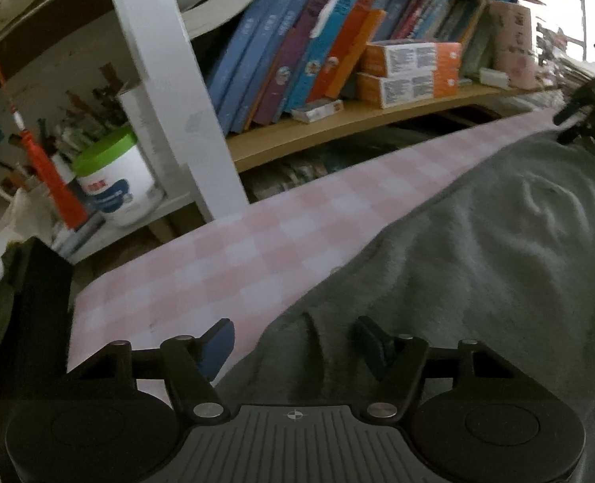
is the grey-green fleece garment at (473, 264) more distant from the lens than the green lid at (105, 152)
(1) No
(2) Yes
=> (1)
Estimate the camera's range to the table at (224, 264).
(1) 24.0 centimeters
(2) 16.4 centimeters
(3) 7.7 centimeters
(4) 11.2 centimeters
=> (1)
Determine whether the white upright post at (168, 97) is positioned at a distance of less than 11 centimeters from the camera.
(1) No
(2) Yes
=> (1)
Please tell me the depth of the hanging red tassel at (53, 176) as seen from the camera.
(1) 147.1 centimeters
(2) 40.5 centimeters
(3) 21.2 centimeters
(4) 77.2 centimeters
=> (3)
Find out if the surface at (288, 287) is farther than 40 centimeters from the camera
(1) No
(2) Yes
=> (1)
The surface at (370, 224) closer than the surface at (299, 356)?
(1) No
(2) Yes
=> (1)
